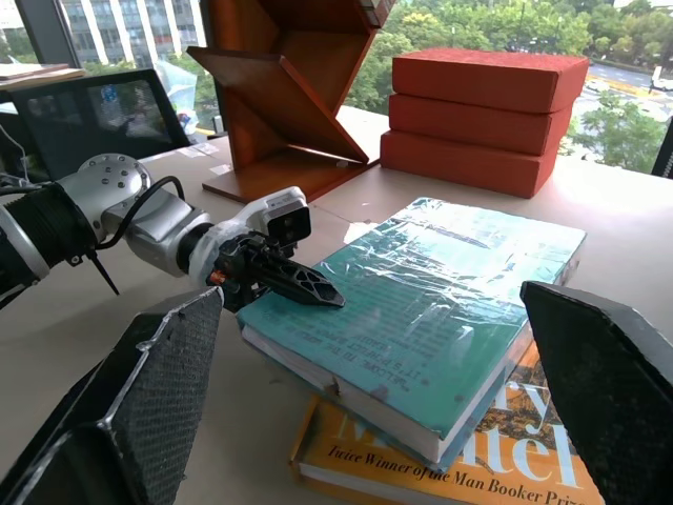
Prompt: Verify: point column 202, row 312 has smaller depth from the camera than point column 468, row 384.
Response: yep

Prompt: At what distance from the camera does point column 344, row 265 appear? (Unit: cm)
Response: 32.4 cm

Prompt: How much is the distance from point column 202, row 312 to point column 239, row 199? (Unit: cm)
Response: 48.4 cm

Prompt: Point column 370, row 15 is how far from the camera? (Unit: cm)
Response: 50.5 cm

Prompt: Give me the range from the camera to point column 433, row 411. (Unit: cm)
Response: 20.6 cm

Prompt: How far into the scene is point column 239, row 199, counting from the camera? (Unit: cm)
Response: 55.7 cm

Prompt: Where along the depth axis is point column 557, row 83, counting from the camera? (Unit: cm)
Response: 45.6 cm

